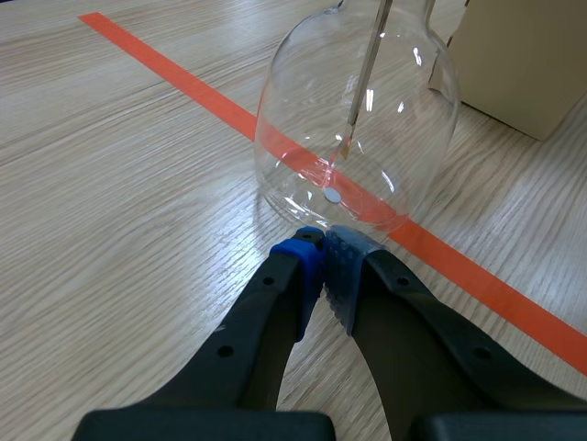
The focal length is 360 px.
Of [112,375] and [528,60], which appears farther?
[528,60]

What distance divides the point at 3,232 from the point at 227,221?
0.110 m

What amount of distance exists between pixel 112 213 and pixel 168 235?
0.034 metres

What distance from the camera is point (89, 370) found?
14.2 cm

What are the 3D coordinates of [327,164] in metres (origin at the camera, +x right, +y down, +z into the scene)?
(0.014, -0.028, 0.159)

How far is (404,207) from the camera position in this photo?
0.628ft

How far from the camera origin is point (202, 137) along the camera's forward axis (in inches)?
9.25

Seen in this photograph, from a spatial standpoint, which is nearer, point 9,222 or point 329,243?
point 329,243

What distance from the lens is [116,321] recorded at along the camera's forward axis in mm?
155

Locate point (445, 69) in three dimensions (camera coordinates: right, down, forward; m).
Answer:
(0.062, -0.066, 0.149)

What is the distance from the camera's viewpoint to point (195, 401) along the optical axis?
55 mm

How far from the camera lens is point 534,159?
0.255 meters

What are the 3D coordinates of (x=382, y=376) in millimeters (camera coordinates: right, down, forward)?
(22, 38, 94)

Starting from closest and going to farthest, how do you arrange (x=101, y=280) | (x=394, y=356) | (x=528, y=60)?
(x=394, y=356), (x=101, y=280), (x=528, y=60)

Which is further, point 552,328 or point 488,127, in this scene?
point 488,127

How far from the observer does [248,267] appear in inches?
7.00

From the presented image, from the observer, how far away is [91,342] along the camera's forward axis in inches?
5.86

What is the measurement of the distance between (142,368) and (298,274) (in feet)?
0.292

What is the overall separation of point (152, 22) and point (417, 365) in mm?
370

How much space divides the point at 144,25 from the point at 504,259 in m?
0.347

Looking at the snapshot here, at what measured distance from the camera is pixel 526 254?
0.656 feet

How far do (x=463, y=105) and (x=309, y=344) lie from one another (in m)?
0.240

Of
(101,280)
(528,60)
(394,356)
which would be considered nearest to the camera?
(394,356)
